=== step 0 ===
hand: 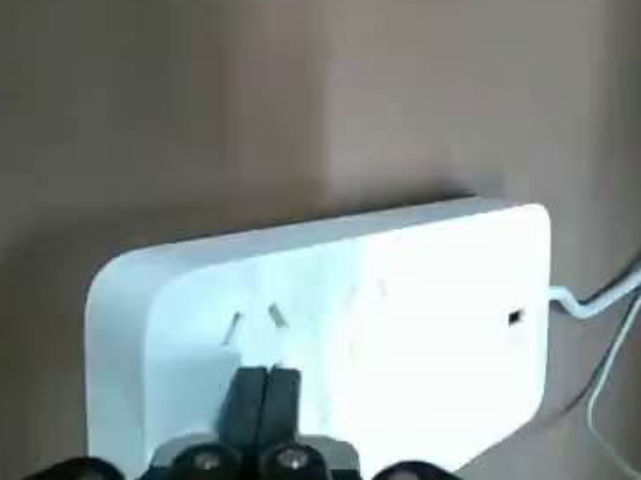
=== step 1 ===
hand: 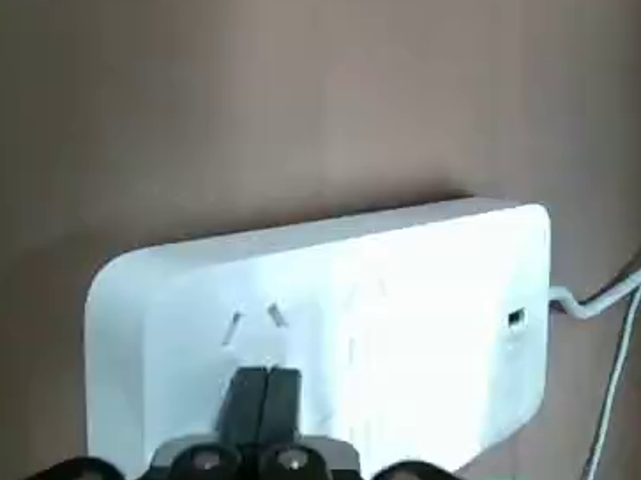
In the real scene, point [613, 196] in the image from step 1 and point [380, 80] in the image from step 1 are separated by 23 centimetres, point to point.
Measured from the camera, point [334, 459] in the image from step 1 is 12 centimetres away.
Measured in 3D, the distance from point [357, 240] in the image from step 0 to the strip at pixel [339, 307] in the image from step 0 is 2 centimetres.
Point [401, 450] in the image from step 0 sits 21 centimetres from the camera.
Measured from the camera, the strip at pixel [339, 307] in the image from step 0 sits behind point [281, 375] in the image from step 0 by 4 centimetres.
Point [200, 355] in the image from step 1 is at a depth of 15 centimetres.
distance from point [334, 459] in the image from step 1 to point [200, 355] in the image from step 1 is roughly 4 centimetres
